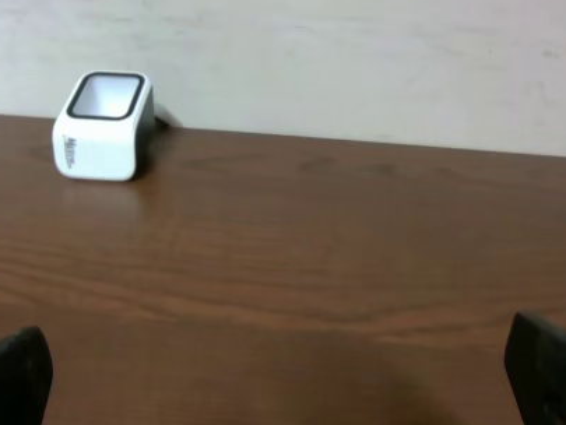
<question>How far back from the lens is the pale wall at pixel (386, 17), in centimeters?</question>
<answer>That's 52.2cm.</answer>
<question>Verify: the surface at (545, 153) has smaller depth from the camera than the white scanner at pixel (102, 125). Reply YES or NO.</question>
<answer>NO</answer>
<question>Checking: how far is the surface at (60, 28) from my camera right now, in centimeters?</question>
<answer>Maybe 54.8cm.</answer>
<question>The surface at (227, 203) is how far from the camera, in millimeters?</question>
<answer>Close to 470mm.</answer>
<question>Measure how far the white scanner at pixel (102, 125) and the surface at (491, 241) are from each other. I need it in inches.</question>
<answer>Just about 15.6in.</answer>
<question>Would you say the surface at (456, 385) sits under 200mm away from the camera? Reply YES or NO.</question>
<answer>NO</answer>
